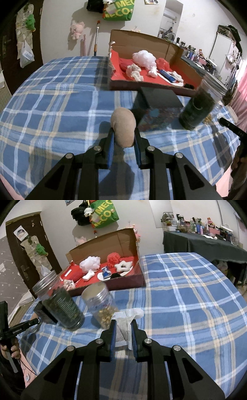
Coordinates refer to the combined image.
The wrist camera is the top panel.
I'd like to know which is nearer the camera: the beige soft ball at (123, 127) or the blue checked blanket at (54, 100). beige soft ball
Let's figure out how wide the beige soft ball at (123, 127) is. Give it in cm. 2.8
